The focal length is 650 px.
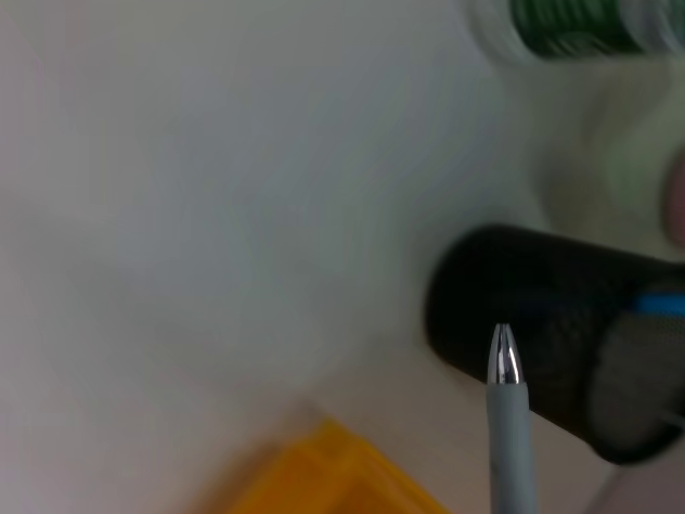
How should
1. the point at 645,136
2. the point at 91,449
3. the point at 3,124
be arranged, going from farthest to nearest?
the point at 645,136 → the point at 91,449 → the point at 3,124

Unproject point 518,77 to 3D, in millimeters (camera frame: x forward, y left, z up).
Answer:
(329, -88, 90)

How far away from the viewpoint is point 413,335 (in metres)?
0.334

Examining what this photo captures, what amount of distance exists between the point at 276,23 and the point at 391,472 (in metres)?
0.181

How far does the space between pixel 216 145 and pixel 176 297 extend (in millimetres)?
63

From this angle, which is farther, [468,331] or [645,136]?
[645,136]

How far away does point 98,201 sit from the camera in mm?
244

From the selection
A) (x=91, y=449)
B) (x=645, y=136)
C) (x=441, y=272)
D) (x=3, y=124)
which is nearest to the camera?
(x=3, y=124)

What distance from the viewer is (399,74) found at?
0.969ft

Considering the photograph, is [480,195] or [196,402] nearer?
[196,402]

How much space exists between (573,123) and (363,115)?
13.1 centimetres

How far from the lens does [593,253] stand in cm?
26.8

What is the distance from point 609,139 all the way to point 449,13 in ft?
0.426

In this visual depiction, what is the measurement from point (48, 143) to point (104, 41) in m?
0.041

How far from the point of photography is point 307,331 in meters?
0.303

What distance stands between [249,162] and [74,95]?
69mm

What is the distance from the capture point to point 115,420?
0.877 feet

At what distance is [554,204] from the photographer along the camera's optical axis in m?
0.361

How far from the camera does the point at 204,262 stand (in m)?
0.270

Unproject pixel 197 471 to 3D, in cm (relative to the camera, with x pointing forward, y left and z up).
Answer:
(29.2, 6.4, -9.4)

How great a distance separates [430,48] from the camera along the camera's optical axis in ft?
0.985

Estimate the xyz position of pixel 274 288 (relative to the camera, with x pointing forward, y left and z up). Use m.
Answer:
(0.289, 0.030, -0.014)

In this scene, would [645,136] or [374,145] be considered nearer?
[374,145]
